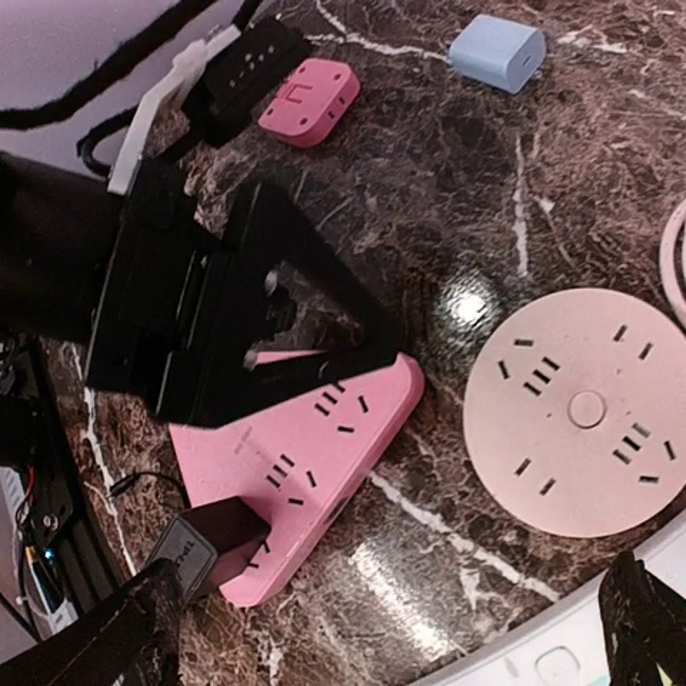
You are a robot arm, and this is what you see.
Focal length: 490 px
Which would a lidar pulse from the camera bounce back from sooner: the pink socket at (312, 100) or the black plug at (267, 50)?
=> the black plug
If a sonar at the camera pinged, whose echo would come back last, the pink socket or the black plug?
=> the pink socket
